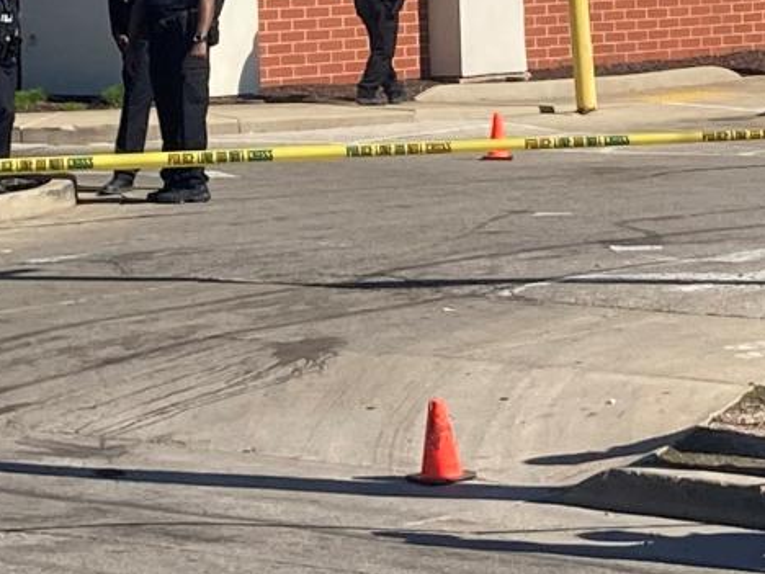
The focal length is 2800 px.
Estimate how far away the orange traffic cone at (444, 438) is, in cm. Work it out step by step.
Edge pixels: (440, 398), (440, 486)
Physical size ≈ 31.8 cm
Size in pixels = 486 - 398 = 88 px
Distance = focal length · physical size / size in pixels = 2800 · 31.8 / 88 = 1011.8 cm
